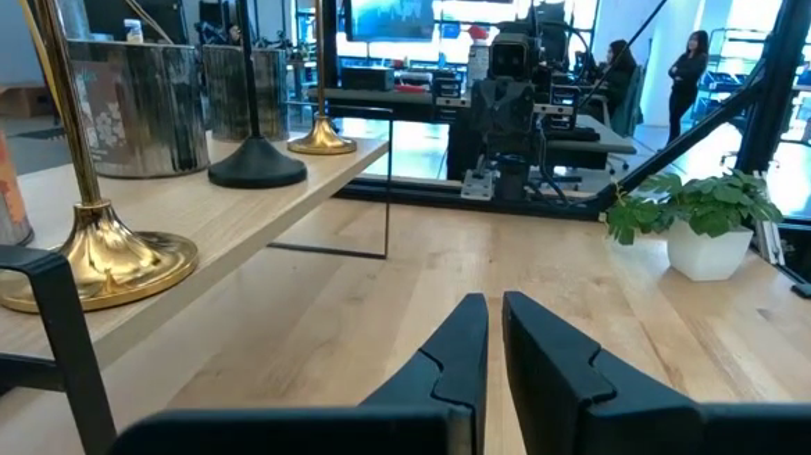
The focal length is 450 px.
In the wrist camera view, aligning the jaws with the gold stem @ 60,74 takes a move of 14.6 centimetres left and 5.3 centimetres up.
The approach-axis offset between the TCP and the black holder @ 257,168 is 21.1 centimetres.
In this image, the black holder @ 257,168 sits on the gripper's left.
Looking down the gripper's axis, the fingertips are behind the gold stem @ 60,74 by 6.8 centimetres.
